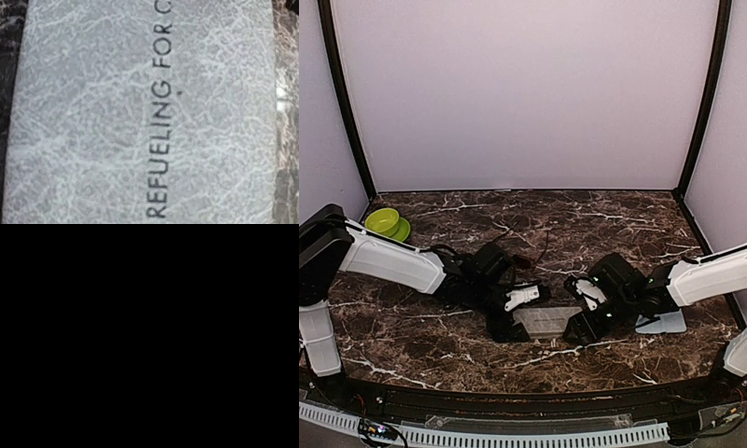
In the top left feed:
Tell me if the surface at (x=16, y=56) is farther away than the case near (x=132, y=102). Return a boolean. True
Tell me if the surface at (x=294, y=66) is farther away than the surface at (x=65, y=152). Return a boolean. True
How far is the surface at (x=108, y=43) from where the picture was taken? 7.3 centimeters
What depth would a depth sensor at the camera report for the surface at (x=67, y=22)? 7.3 centimeters
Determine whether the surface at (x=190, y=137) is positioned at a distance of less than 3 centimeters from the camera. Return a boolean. False
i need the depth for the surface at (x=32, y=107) 6.9 centimeters
